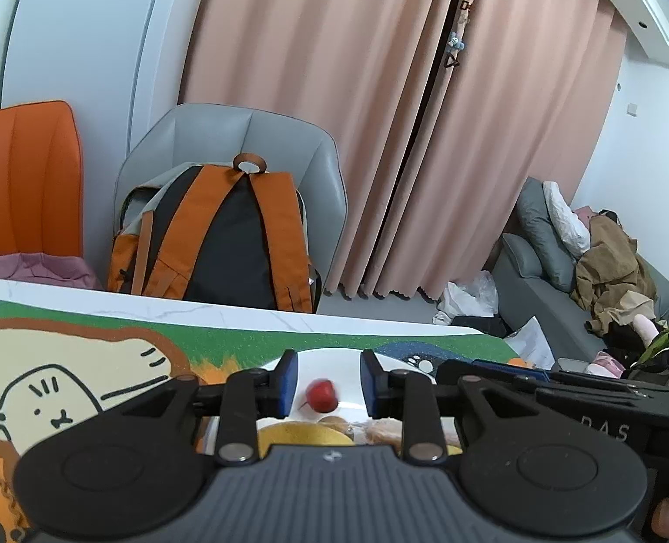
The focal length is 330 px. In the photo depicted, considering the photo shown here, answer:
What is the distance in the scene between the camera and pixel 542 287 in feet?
5.159

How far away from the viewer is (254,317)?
0.319 meters

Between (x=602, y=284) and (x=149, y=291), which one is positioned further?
(x=602, y=284)

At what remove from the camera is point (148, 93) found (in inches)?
24.65

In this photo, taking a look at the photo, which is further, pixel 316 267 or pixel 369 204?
pixel 369 204

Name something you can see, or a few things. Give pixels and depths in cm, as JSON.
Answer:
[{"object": "red fruit", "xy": [322, 395], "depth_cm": 22.1}, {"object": "white plate", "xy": [330, 360], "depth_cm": 24.6}]

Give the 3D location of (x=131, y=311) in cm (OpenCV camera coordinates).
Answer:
(-19.9, 3.8, 27.1)

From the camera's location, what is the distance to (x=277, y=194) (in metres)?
0.553

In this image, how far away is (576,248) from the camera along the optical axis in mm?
1515

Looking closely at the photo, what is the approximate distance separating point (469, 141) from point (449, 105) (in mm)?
220

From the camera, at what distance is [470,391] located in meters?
0.086

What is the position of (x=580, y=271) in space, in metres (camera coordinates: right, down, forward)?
(1.436, -0.011, 1.485)

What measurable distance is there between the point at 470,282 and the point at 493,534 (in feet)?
6.743

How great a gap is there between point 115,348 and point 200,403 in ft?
0.679

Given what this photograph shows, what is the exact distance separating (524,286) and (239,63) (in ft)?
5.791

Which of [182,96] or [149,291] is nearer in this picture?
[149,291]

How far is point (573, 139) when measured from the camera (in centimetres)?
157.6

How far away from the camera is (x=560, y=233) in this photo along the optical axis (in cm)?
158.5
